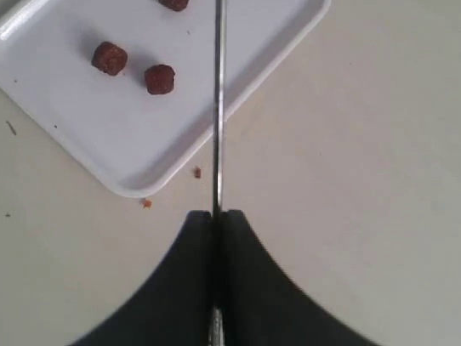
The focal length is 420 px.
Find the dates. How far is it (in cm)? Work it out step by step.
Pixel: (159, 79)
Endpoints: (159, 65), (159, 94)
Size in pixels = 94 − 65 = 29 px
Physical size ≈ 2.4 cm
Distance from the camera = focal length × physical size ÷ size in pixels = 420 × 2.4 ÷ 29 = 34.8 cm
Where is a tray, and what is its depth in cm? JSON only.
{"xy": [52, 14], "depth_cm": 36.3}
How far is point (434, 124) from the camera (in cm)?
36.3
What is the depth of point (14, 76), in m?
0.35
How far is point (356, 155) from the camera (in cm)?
35.4
